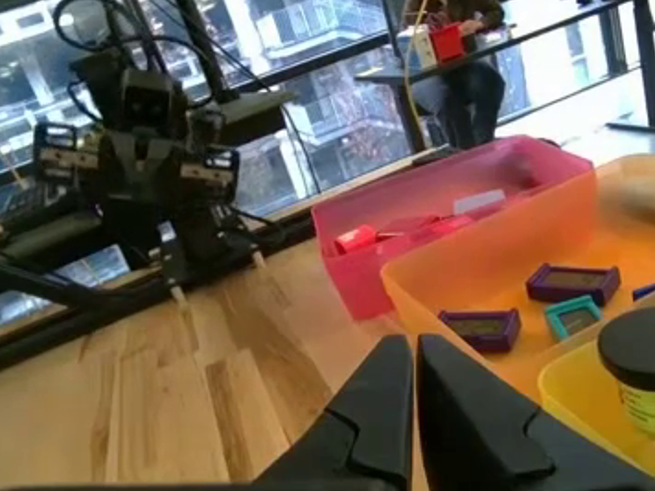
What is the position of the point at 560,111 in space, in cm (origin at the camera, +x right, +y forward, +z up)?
(137.1, 341.1, 78.8)

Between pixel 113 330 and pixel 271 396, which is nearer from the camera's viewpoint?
pixel 271 396

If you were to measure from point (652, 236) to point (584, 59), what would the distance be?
350.9 centimetres

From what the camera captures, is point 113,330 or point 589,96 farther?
point 589,96

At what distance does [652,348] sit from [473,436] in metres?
0.18

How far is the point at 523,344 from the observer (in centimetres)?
40.6

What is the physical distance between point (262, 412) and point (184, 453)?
58 mm

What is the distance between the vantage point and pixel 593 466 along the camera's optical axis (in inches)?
2.30

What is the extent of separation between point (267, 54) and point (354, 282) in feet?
9.73

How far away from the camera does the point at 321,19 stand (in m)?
3.27

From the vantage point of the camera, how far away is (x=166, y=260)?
76.8 centimetres

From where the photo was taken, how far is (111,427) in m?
0.47

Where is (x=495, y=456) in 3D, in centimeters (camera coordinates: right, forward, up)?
(1.8, 6.2, -2.2)

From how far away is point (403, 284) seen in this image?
1.537 feet

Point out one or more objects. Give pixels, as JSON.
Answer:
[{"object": "table", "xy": [482, 52]}]

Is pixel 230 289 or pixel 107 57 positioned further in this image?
pixel 230 289

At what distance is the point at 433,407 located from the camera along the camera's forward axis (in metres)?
0.09

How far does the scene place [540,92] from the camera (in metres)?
3.53
